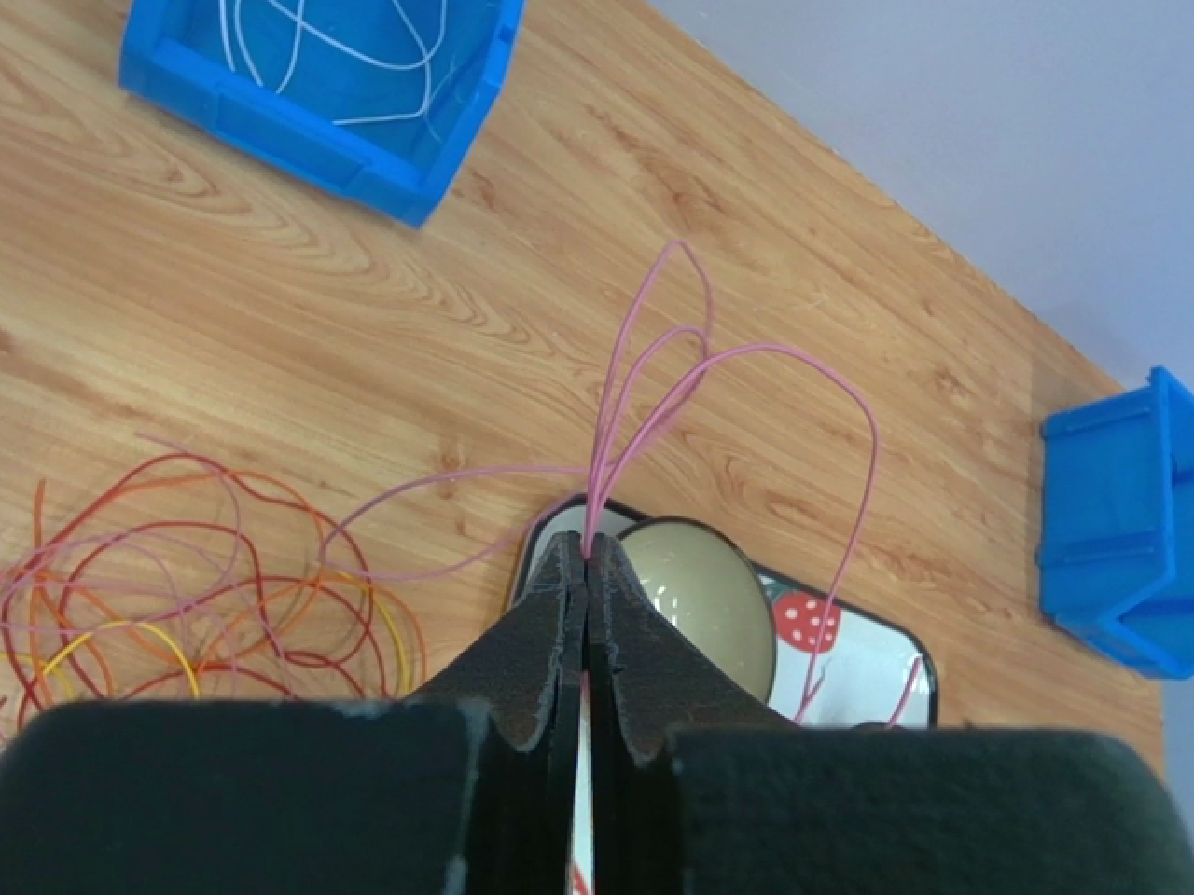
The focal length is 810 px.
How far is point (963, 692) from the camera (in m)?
0.640
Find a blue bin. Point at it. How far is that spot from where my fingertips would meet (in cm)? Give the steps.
Where the fingertips would meet: at (586, 554), depth ≈ 14.9 cm
Blue bin: at (1146, 569), depth ≈ 64.9 cm
Forward = object depth − fingertip depth = 64.9 − 14.9 = 50.0 cm
Right of the fingertips ≈ 45.1 cm
Down from the fingertips ≈ 7.5 cm
Total distance = √(forward² + right² + down²) = √(50.0² + 45.1² + 7.5²) = 67.8 cm
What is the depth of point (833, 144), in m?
0.706
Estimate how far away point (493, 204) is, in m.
0.501
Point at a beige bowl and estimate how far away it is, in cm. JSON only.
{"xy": [693, 567], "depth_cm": 45.6}
